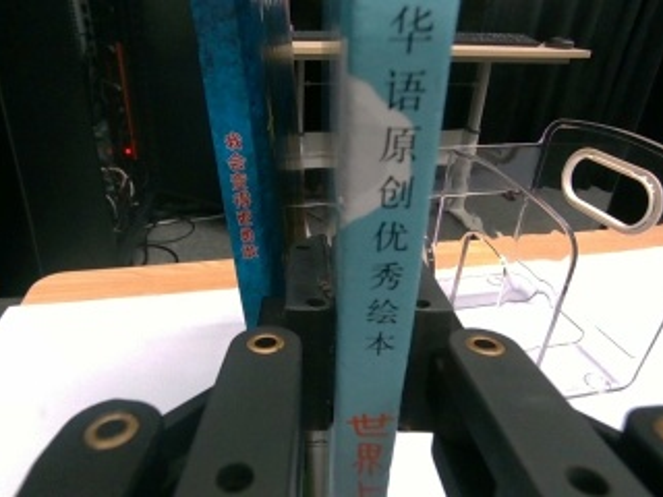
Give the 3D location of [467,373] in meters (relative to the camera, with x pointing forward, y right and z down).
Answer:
(0.072, 0.021, 0.020)

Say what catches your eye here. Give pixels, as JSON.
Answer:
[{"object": "rack", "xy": [581, 280]}]

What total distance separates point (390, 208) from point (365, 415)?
0.130 feet

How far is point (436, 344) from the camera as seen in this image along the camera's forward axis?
84mm

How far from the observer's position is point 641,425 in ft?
0.207

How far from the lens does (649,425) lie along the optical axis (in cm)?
6.3

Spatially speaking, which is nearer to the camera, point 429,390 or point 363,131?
point 363,131

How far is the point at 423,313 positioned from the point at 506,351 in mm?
15

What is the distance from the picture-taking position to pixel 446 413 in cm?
8.2

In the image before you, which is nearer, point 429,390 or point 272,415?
point 272,415

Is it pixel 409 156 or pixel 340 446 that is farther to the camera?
pixel 340 446

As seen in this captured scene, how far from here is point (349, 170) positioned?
6.1 cm

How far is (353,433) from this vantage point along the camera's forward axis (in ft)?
0.271

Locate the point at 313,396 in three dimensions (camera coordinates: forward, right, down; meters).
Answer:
(0.085, -0.003, 0.028)

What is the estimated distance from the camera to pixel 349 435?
0.272 feet

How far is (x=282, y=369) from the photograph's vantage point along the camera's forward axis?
0.229 ft

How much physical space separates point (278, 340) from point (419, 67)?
1.89 inches
